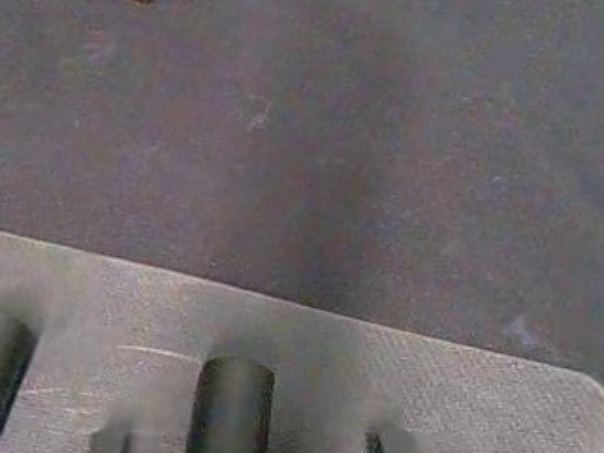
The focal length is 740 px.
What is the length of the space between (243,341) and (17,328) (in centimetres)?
6.0

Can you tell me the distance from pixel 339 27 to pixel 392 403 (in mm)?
147

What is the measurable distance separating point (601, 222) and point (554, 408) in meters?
0.067

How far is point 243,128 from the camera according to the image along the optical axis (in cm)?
24.8

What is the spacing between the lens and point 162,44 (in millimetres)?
267

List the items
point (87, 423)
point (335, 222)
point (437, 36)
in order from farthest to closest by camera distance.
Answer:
point (437, 36) > point (335, 222) > point (87, 423)

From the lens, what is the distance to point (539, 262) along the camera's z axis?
230 mm

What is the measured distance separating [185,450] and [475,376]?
0.263 ft

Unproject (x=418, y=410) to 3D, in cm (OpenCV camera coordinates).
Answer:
(3.0, 4.8, 19.8)

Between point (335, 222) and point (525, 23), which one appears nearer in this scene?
point (335, 222)

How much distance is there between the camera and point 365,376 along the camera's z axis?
0.663ft

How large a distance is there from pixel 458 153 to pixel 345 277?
63 mm

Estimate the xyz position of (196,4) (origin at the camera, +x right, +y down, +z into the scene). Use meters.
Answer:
(-0.041, -0.085, 0.281)

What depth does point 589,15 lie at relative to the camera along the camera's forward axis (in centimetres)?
29.8

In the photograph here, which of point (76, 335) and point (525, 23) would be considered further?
point (525, 23)

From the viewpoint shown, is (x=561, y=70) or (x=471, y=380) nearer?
(x=471, y=380)

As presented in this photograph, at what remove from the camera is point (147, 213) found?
0.225 meters

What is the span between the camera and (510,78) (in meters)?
0.274

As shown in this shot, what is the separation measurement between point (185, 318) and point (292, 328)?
0.030 meters

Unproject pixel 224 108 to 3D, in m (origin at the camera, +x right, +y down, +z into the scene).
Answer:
(-0.027, -0.041, 0.252)

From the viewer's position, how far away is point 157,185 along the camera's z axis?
0.231 m

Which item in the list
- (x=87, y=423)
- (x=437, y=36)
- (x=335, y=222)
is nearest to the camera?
(x=87, y=423)

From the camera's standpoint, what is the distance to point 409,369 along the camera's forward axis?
0.205 metres
